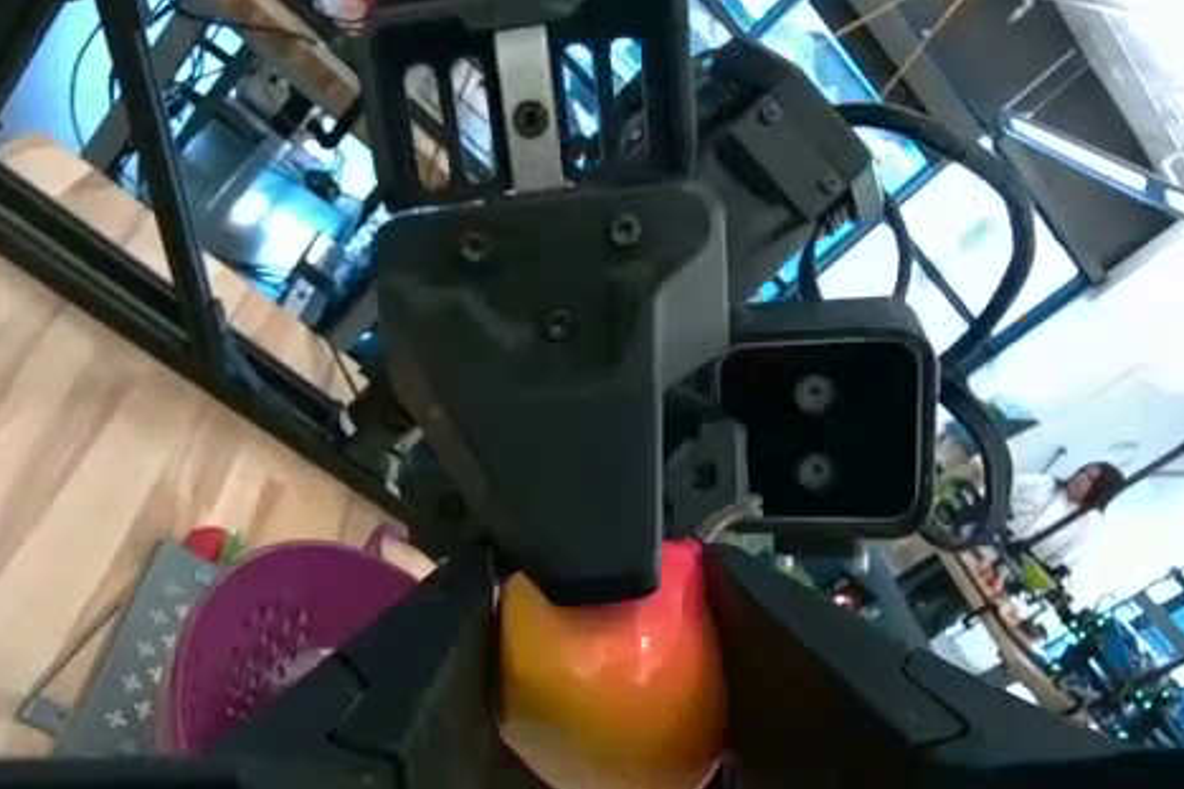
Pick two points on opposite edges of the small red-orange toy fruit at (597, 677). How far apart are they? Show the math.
Actual size ≈ 2.5 cm
Edges: (500, 677), (721, 677)
Size in pixels = 721 − 500 = 221 px
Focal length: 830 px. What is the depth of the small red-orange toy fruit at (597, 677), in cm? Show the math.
Depth = focal length × actual size / size in pixels = 830 × 2.5 / 221 = 9.4 cm
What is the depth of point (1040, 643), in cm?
323.4
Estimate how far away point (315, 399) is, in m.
0.710
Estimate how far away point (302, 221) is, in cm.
263.7
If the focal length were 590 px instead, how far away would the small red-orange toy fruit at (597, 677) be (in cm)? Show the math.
Depth = focal length × actual size / size in pixels = 590 × 2.5 / 221 = 6.7 cm
